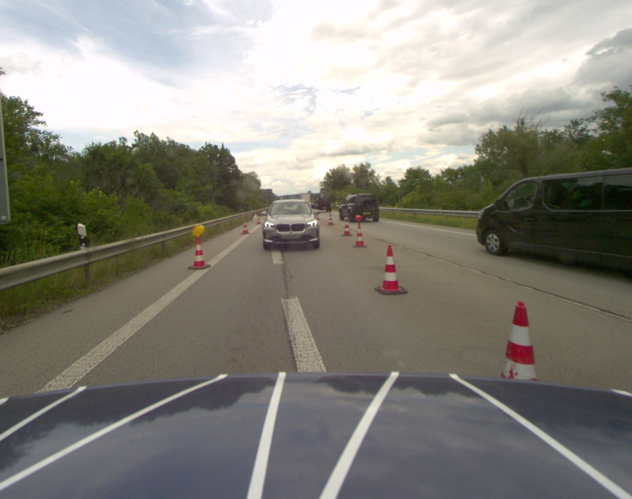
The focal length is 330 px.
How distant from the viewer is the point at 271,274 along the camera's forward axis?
779 centimetres

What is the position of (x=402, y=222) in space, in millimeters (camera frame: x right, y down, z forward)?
(5584, -1909, 22758)

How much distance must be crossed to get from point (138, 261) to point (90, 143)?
1147 centimetres

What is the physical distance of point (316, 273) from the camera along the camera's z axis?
786 centimetres

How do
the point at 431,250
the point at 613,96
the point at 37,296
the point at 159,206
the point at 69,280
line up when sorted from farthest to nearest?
the point at 613,96, the point at 159,206, the point at 431,250, the point at 69,280, the point at 37,296

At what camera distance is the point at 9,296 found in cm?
433

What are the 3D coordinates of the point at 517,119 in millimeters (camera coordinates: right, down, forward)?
(22576, -14865, 38656)

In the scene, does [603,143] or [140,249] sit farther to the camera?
[603,143]

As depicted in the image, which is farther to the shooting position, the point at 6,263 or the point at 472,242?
the point at 472,242

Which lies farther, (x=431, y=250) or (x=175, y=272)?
(x=431, y=250)

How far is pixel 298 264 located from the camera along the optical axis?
8941mm

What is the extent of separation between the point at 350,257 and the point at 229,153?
33048 mm

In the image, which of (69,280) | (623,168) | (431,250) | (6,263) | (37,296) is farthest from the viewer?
(623,168)

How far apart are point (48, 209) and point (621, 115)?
7566 centimetres

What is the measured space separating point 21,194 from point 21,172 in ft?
2.10

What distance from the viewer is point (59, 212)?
1005 cm

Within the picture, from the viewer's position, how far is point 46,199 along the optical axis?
9653 millimetres

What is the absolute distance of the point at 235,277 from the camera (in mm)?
7522

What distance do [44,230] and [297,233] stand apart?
804 cm

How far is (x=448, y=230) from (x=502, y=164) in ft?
104

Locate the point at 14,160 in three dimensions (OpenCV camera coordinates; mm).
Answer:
(-6989, -2029, 6837)

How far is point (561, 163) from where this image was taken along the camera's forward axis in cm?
3487

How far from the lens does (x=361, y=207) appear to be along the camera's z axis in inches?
849
